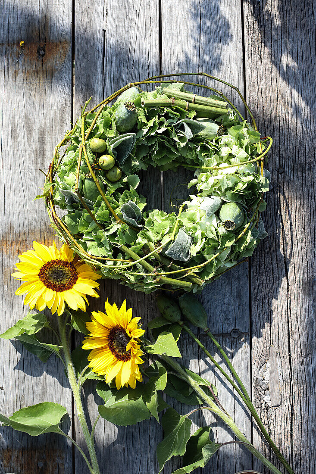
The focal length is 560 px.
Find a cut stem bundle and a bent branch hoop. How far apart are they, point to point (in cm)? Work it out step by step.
Cut stem bundle: pixel (184, 105), depth ~ 77.8 cm
Bent branch hoop: pixel (104, 262), depth ~ 76.3 cm
Gap across the image ~ 24.1 cm
Depth gap = 77.8 - 76.3 = 1.5 cm
Distance = sqrt(gap across the image**2 + depth gap**2) = sqrt(24.1**2 + 1.5**2) = 24.1 cm
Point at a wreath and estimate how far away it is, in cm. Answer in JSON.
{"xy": [161, 147], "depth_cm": 78.9}
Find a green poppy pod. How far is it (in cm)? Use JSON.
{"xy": [126, 117], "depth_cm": 75.1}
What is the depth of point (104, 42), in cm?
85.6
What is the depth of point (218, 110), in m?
0.785
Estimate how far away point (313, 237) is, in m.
0.872
